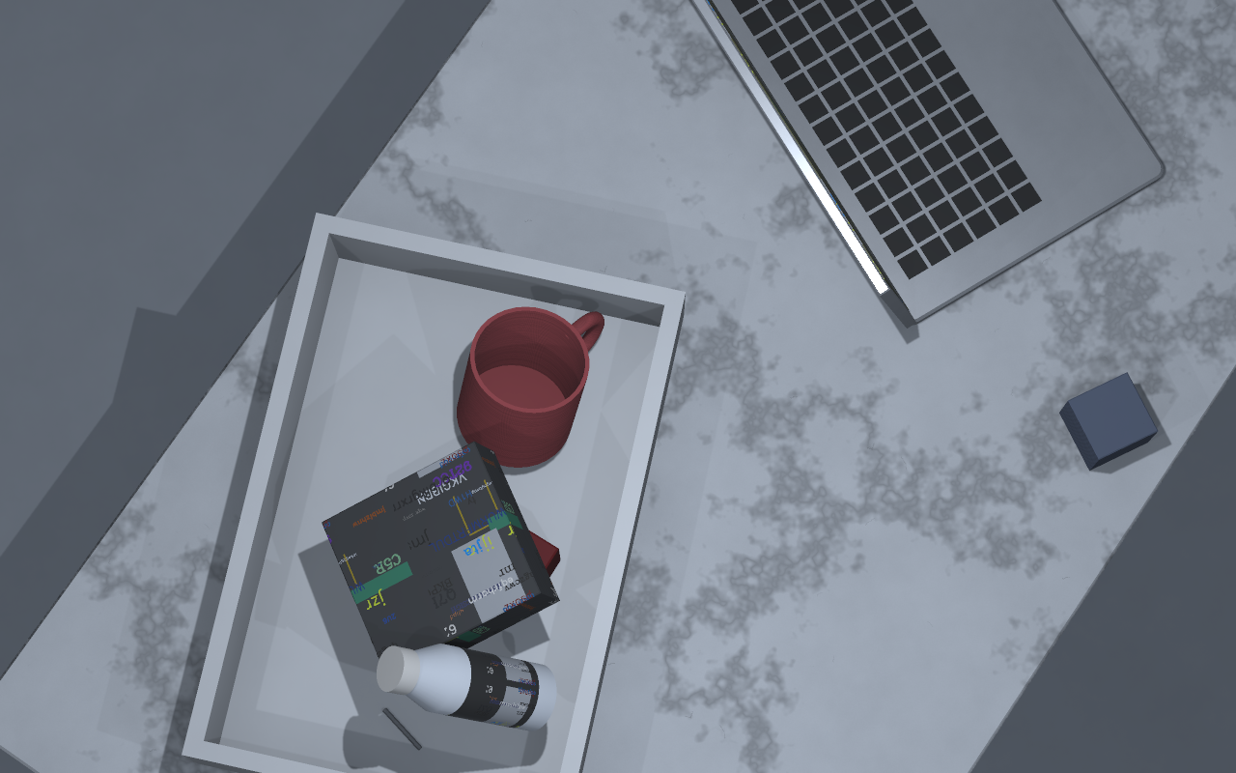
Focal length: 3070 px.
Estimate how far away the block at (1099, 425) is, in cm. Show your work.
Actual size ≈ 5.5 cm
Edges: (1072, 439), (1143, 403)
Size in pixels = √((1143 - 1072)² + (439 - 403)²) = 80 px
Depth = focal length · actual size / size in pixels = 3070 · 5.5 / 80 = 211.1 cm
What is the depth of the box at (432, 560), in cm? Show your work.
Actual size ≈ 12.4 cm
Edges: (353, 596), (524, 521)
Size in pixels = √((524 - 353)² + (596 - 521)²) = 187 px
Depth = focal length · actual size / size in pixels = 3070 · 12.4 / 187 = 203.6 cm
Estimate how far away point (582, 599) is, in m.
2.128
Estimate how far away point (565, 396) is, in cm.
214.6
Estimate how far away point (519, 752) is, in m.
2.108
